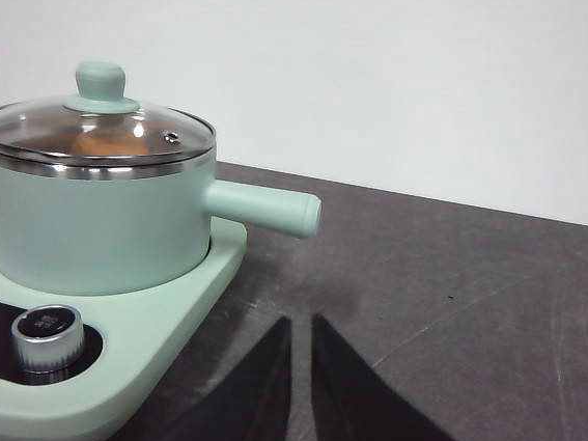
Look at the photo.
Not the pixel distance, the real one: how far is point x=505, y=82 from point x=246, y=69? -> 37.6 centimetres
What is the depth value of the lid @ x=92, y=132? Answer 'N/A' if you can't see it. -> 28.9 centimetres
